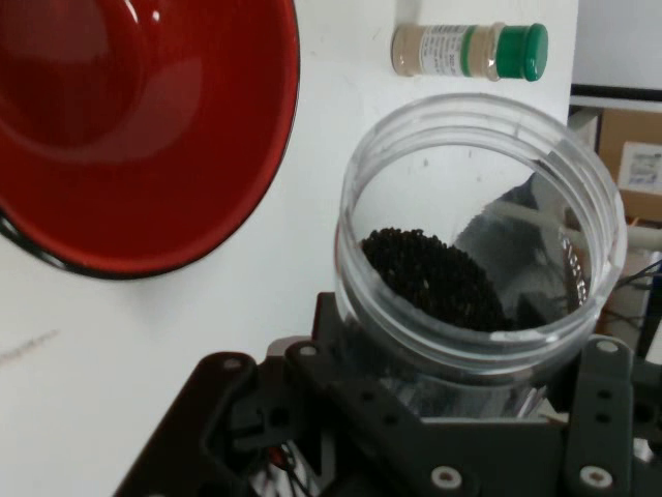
Is an empty red bowl in the frame? -> yep
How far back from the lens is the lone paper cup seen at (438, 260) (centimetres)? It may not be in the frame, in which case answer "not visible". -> not visible
